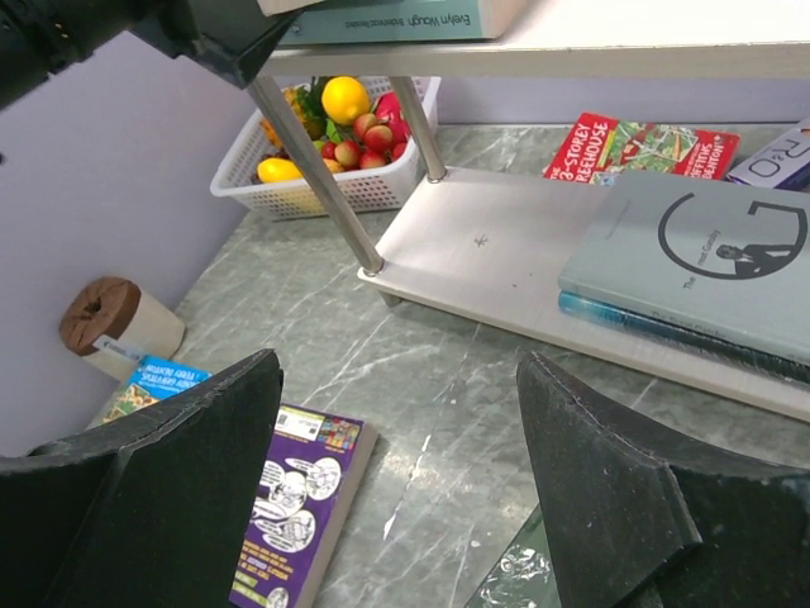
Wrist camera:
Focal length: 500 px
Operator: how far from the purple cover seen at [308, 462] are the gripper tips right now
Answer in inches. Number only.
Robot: 16.5
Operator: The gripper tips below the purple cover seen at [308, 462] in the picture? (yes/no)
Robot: No
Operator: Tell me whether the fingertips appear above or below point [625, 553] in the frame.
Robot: Above
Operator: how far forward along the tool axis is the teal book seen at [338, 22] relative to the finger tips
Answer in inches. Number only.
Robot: 9.4
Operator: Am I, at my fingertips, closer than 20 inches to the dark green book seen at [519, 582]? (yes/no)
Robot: Yes
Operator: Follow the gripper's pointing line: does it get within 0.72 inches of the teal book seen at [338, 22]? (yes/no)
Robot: No
